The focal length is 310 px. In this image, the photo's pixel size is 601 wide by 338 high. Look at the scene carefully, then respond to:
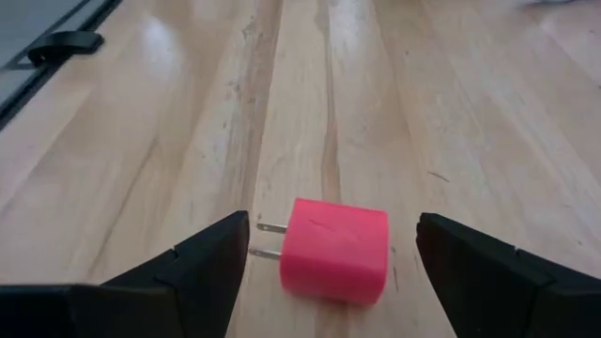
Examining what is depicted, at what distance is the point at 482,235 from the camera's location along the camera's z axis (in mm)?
83

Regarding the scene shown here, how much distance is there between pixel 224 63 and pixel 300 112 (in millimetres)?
80

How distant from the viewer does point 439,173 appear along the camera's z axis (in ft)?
0.515

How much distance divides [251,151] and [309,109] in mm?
48

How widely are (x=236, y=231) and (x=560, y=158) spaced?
171 mm

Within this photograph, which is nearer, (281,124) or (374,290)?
(374,290)

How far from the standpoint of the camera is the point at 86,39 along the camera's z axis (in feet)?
0.809

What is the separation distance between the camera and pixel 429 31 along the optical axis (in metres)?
0.242

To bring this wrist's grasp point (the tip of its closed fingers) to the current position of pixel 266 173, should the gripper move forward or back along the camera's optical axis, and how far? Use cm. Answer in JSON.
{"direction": "forward", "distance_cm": 5.4}

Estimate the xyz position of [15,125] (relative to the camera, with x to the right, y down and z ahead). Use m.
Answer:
(-0.183, -0.030, 0.193)

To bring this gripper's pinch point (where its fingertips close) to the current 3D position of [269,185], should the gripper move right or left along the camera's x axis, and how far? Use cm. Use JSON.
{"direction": "left", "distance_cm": 2.7}

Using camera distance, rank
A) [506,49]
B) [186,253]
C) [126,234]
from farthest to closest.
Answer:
[506,49]
[126,234]
[186,253]

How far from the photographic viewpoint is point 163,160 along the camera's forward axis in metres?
0.171

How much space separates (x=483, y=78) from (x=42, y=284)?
0.269m

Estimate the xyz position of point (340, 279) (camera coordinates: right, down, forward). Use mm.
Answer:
(13, 37, 103)

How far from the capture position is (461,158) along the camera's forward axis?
6.39 inches

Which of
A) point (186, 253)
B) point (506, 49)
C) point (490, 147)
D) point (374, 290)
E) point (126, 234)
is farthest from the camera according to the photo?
point (506, 49)

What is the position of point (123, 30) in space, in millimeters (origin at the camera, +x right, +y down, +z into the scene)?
(-155, -123, 262)

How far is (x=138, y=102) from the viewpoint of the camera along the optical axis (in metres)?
0.201

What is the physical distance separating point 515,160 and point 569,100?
2.64 inches

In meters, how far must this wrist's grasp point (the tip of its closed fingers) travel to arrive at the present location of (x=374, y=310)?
0.042

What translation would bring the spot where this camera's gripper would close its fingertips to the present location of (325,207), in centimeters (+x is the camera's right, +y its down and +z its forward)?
(-0.2, -0.5, 0.3)

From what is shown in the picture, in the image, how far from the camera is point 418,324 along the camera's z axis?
115 mm

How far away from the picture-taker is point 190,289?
0.064m

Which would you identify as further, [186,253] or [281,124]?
[281,124]

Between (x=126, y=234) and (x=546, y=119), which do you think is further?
(x=546, y=119)

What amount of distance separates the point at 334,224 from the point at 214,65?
0.170 meters
